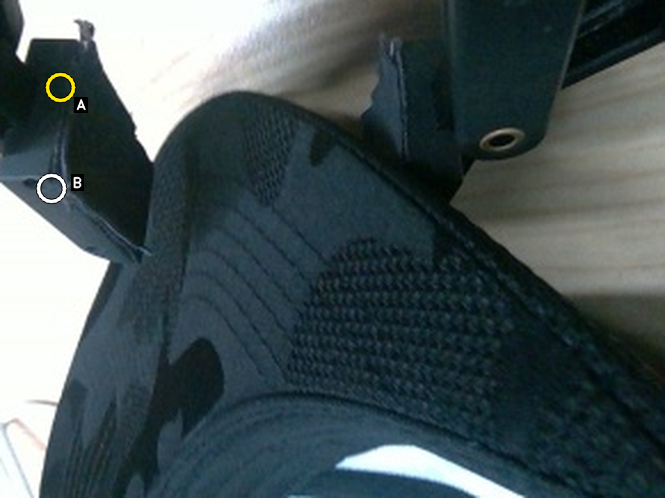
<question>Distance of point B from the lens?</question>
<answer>70 mm</answer>
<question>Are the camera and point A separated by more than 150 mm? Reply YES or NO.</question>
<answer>NO</answer>
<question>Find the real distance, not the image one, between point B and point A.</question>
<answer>16 mm</answer>
